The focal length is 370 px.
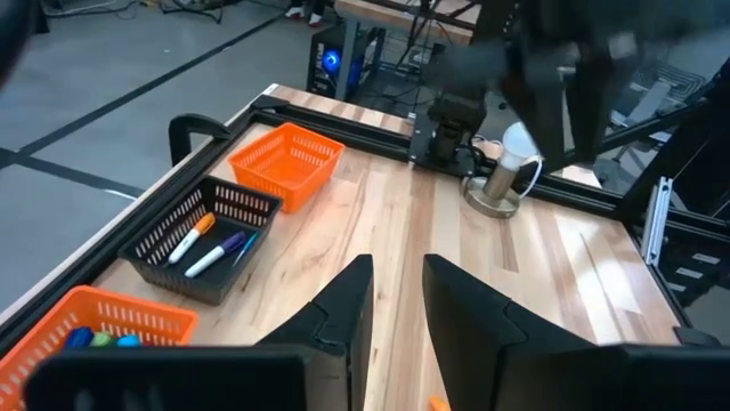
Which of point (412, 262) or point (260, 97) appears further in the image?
point (260, 97)

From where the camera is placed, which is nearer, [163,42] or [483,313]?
[483,313]

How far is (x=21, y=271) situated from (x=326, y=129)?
1.341 m

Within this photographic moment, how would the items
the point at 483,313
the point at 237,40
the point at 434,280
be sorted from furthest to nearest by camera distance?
the point at 237,40, the point at 434,280, the point at 483,313

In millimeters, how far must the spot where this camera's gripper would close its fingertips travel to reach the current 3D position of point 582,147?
217

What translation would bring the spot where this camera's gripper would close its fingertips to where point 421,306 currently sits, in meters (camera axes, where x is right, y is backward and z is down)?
(0.056, -0.338, 0.099)

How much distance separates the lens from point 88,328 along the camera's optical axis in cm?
31.8

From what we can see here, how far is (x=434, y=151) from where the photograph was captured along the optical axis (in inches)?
27.09

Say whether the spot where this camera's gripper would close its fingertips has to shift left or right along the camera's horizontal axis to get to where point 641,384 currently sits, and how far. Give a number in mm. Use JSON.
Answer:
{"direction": "right", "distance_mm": 17}

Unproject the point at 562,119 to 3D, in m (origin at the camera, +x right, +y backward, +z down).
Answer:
(0.130, -0.244, -0.060)

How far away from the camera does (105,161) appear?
6.024 ft

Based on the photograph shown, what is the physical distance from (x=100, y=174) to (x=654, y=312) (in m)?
2.116

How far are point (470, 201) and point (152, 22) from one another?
3.994 metres

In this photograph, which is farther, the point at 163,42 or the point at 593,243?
the point at 163,42

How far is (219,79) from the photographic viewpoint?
9.209 feet

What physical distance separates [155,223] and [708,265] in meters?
0.931

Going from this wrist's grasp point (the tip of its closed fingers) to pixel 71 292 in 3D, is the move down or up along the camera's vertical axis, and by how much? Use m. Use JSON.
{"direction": "down", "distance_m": 0.053}

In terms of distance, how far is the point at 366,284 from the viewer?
0.275ft

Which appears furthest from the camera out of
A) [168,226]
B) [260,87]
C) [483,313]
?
[260,87]

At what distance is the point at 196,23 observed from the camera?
144.67 inches

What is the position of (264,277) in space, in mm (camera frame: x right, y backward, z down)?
(-121, -435, 81)

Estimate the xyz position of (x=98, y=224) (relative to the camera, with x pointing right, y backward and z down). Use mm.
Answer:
(-1118, -1523, 64)

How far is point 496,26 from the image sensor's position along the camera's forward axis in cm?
49.4

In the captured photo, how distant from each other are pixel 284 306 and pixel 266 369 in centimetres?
39.6

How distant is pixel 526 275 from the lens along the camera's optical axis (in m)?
0.526

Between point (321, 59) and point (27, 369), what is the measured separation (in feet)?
8.050

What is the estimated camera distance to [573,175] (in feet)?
2.557
